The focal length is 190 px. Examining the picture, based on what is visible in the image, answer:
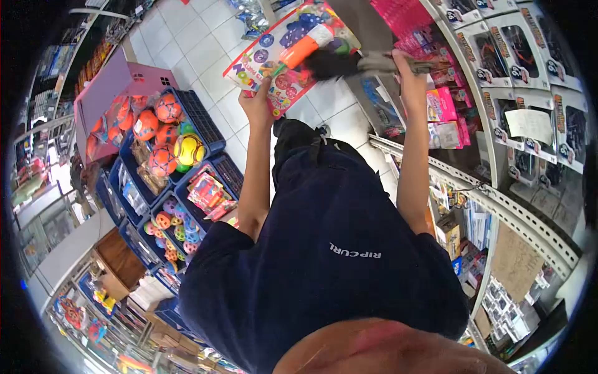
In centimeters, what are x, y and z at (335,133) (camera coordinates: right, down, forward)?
(21.7, -38.8, 131.7)

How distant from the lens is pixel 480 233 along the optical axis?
2.232ft

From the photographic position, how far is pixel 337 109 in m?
1.26

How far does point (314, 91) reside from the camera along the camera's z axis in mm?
1226

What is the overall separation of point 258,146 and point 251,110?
8.2 cm

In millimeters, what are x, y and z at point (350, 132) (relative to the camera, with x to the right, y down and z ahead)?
(334, -412, 1349)

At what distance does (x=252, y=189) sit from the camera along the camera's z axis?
1.322 feet

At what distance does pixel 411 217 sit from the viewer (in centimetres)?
33.6

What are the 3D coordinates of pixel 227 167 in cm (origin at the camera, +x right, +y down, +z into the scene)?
(-55.6, -14.5, 127.8)

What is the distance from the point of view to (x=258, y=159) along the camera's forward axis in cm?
40.0

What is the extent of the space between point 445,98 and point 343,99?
35.78 inches

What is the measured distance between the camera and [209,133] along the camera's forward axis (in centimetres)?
116.3

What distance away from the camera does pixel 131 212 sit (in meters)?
1.27

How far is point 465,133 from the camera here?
475mm

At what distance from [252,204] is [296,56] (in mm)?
333

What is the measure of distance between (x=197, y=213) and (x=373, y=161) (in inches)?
54.84

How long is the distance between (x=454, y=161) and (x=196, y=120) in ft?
4.96
